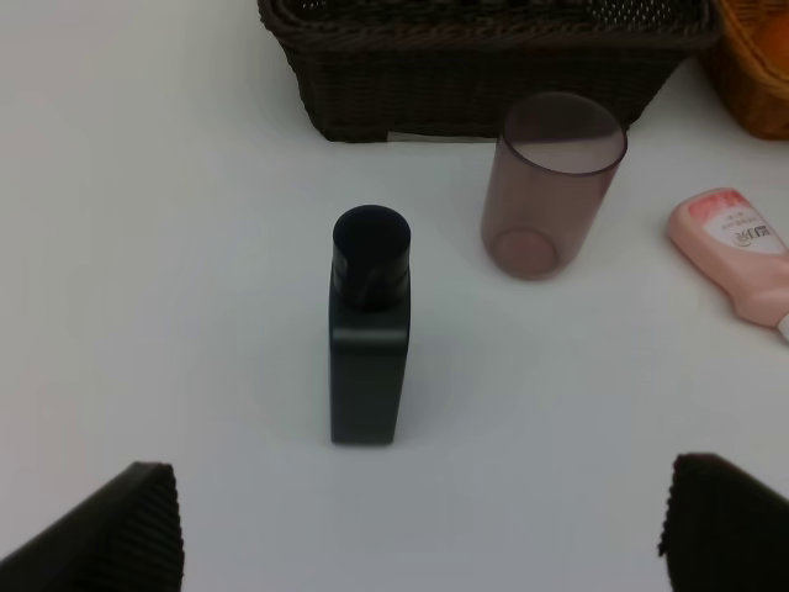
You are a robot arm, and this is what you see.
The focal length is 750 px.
Would the dark brown basket at pixel (x=382, y=67) remain out ahead of the end effector after it moves 20 cm forward? Format: JSON
Answer: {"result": true}
How far left/right must the TCP travel to sit in line with the mauve cup (cm)? Roughly is fine. Format: JSON Positive means right.
Answer: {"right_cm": 9}
am I lined up on the dark pump bottle to within 1.6 cm
Format: JSON
Answer: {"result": false}
Please say if the dark brown basket at pixel (x=382, y=67) is on the left or right of the tool. Format: JSON
Answer: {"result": "left"}
